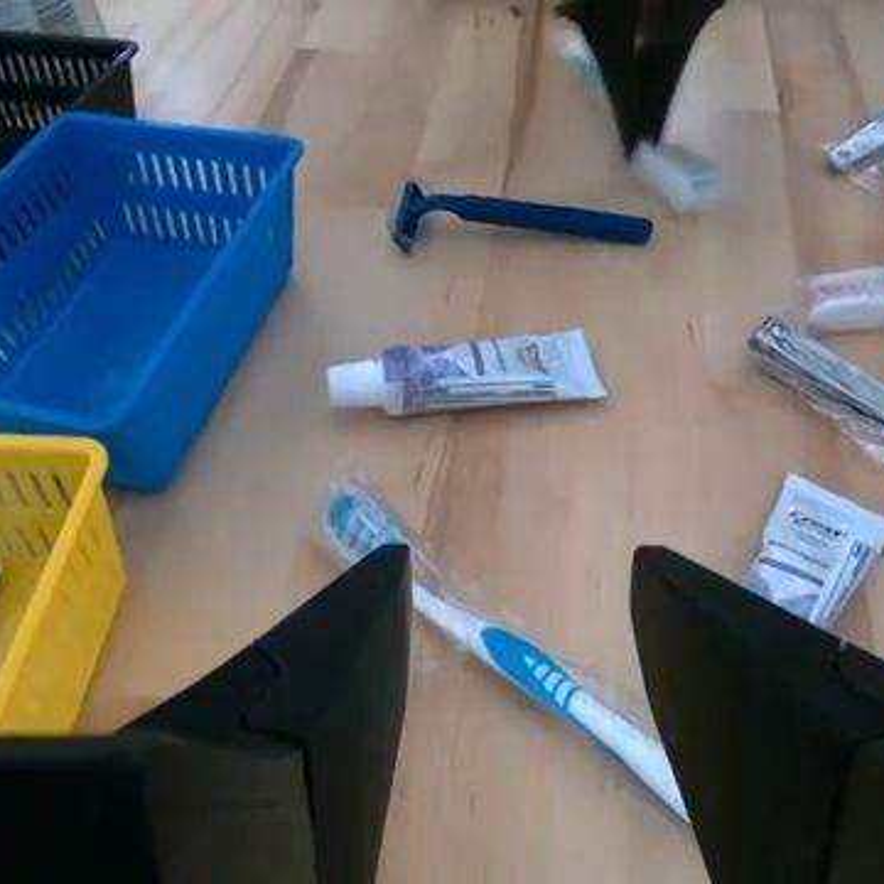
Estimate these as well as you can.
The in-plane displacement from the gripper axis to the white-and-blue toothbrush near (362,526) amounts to 3.9 centimetres left and 5.3 centimetres down.
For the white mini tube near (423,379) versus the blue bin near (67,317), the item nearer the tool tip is the white mini tube.
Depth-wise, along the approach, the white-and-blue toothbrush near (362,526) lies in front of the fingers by 13.0 centimetres.
